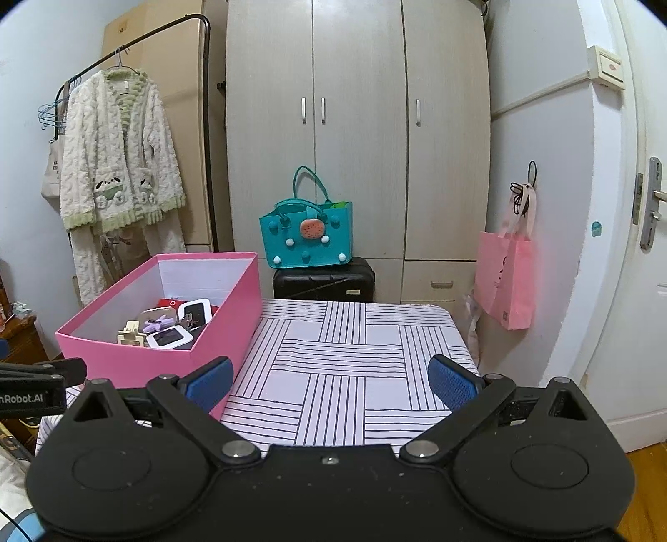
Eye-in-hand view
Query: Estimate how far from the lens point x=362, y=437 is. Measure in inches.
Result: 11.7
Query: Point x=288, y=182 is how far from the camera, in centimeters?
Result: 113.7
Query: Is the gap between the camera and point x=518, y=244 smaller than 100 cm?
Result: Yes.
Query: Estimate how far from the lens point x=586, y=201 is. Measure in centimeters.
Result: 49.7
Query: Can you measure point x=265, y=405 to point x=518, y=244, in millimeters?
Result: 764
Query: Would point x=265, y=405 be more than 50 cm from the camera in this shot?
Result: No.
